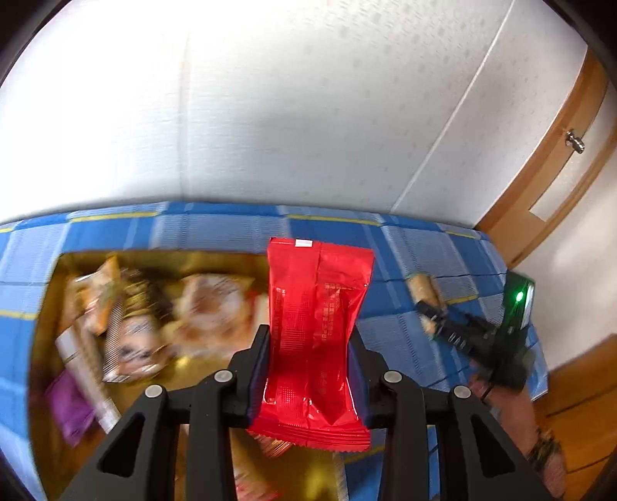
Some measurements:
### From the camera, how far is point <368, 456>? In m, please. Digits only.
0.179

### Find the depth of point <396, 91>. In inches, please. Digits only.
10.0

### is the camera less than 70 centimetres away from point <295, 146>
yep

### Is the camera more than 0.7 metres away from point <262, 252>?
nope

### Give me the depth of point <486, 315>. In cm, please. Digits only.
33.1

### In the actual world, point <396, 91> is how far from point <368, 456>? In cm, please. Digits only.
45.3

